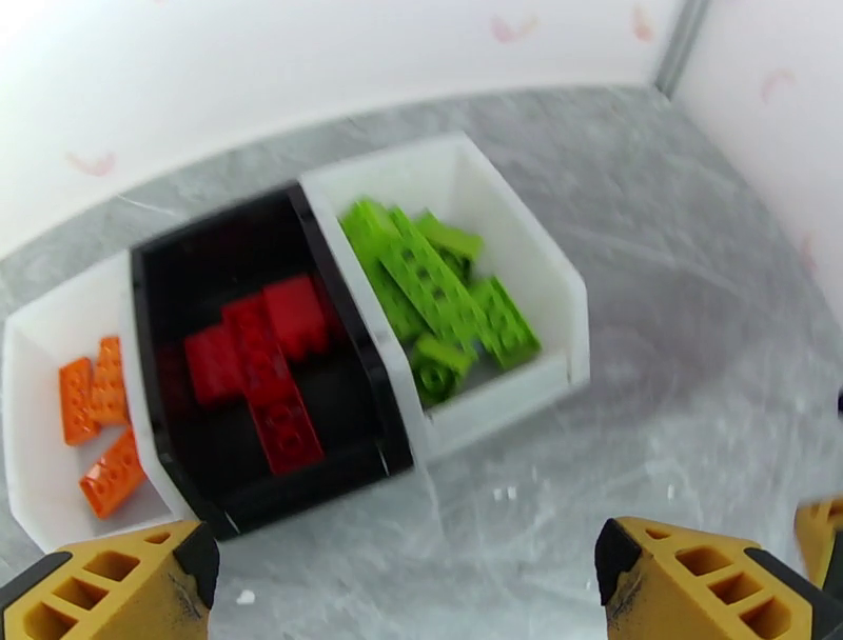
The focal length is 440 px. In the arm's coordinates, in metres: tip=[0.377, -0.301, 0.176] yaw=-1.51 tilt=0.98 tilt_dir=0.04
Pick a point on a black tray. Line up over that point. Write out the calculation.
Black tray: at (210, 264)
Going straight down, the gripper lands at: (399, 551)
Gap right in the picture ≈ -0.130 m
Gap up in the picture ≈ 0.169 m
Picture right, in the arm's axes = (cos(yaw), sin(yaw)) = (cos(-1.51), sin(-1.51)) = (0.061, -0.998)
Picture up, in the arm's axes = (-sin(yaw), cos(yaw)) = (0.998, 0.061)
Move = gap right · picture right + gap up · picture up = -0.130 · (0.061, -0.998) + 0.169 · (0.998, 0.061) = (0.161, 0.140) m
New position = tip + move = (0.377, -0.301) + (0.161, 0.140) = (0.538, -0.161) m
Distance to move = √(0.161² + 0.140²) = 0.213 m
Lined up already (within 0.02 m)? 0.213 ≥ 0.02, so no
